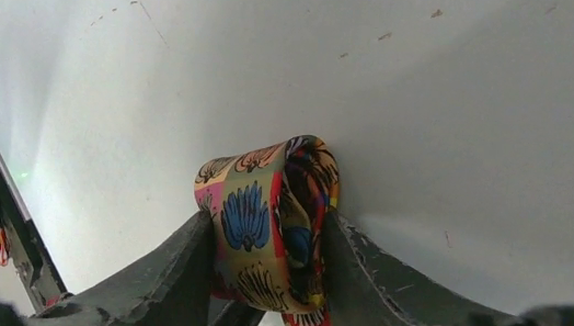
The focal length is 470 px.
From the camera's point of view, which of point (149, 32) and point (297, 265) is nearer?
point (297, 265)

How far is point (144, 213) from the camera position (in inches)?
10.23

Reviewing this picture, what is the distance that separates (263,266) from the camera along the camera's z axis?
0.414 ft

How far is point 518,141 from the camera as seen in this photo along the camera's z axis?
110mm

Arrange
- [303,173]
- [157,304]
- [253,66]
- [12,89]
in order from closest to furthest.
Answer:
[157,304], [303,173], [253,66], [12,89]

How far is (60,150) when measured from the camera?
324mm

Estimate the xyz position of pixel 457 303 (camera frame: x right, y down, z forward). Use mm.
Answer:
(27, 22, 76)

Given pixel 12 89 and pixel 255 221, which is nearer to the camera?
pixel 255 221

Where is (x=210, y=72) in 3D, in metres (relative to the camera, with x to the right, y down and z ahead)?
(-0.030, -0.035, 0.182)

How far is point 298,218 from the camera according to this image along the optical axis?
0.131 metres

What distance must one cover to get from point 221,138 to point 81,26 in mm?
122

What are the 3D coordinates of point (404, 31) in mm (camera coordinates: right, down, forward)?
(30, -34, 122)

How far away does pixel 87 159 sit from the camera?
29.6cm

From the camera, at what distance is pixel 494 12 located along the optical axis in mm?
106

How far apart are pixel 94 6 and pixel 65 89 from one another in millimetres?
79

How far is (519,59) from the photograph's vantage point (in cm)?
10.5

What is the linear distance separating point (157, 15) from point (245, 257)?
119mm

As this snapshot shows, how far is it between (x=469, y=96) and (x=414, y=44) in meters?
0.019

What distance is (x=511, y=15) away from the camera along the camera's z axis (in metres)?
0.104

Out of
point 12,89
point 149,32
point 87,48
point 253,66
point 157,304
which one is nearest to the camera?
point 157,304

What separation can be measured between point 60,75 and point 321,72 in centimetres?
20.9

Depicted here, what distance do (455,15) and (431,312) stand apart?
0.237 feet

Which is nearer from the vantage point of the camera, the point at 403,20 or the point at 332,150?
the point at 403,20
